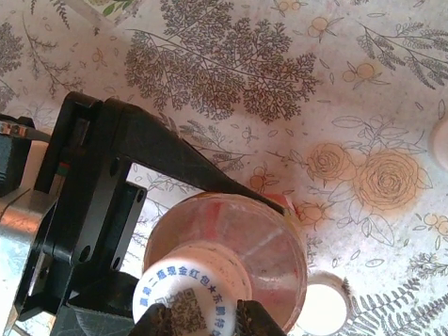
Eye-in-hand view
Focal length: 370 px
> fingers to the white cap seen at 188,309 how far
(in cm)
Roughly 0.5cm
